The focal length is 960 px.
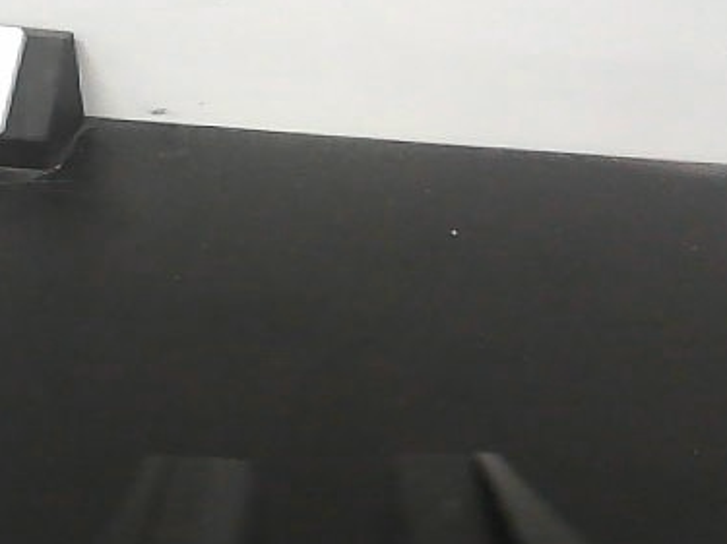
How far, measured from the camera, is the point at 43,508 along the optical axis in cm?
41.9

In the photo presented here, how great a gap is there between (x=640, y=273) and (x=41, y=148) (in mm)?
409

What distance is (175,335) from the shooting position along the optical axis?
0.524 meters

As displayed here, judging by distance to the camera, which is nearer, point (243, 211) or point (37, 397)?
point (37, 397)

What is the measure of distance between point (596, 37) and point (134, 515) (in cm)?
65.7

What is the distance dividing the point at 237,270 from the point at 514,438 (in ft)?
0.659

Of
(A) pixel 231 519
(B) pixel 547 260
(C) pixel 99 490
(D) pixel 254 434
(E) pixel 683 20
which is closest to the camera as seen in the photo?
(A) pixel 231 519

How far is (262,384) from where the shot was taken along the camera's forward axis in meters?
0.497

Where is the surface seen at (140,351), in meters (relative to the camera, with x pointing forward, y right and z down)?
(0.511, -0.120, 0.043)

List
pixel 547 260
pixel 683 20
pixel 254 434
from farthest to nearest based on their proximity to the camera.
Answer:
1. pixel 683 20
2. pixel 547 260
3. pixel 254 434

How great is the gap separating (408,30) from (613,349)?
0.944 feet

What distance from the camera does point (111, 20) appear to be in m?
0.696

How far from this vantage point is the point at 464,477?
0.354 feet

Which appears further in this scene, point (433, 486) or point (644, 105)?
point (644, 105)

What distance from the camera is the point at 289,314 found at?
548mm

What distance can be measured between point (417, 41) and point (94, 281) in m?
0.300

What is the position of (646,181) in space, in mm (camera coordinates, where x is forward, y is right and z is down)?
(712, 207, -67)

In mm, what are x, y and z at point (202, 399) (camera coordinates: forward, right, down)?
(484, -82, 65)

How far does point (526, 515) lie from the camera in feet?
0.327

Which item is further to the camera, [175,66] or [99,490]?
[175,66]

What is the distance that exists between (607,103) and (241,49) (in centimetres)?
27.6

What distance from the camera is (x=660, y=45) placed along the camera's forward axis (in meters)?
0.700

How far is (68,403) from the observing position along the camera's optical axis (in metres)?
0.473
